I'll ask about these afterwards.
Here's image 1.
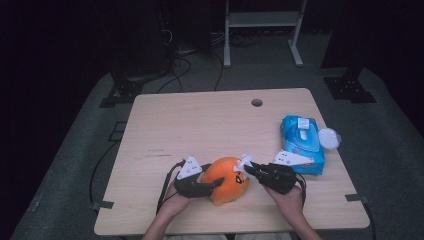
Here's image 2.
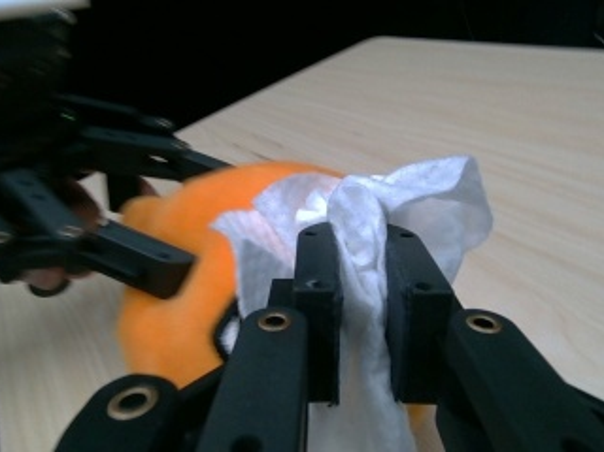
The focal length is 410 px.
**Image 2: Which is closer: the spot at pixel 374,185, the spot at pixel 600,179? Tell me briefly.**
The spot at pixel 374,185 is nearer the lens.

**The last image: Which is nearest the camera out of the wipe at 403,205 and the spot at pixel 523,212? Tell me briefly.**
The wipe at 403,205 is closer to the camera.

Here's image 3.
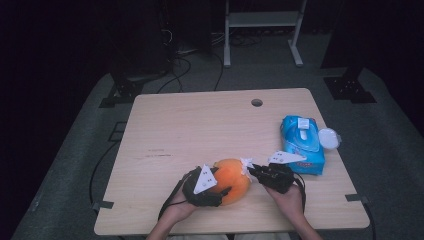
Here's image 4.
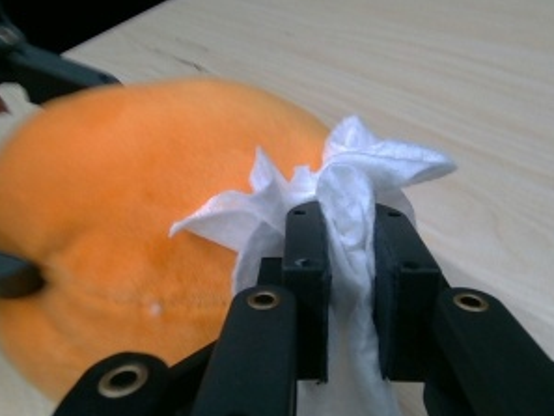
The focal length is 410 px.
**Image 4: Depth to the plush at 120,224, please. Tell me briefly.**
The camera is 12.0 cm from the plush at 120,224.

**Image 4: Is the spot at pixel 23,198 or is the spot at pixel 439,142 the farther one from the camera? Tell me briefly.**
Farther: the spot at pixel 439,142

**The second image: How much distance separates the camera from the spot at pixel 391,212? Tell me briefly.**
Close to 10.2 cm.

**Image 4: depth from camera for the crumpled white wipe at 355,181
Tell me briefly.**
Maybe 9.4 cm.

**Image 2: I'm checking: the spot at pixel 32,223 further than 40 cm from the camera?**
No

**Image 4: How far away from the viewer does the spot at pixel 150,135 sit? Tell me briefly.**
Its depth is about 12.3 cm.

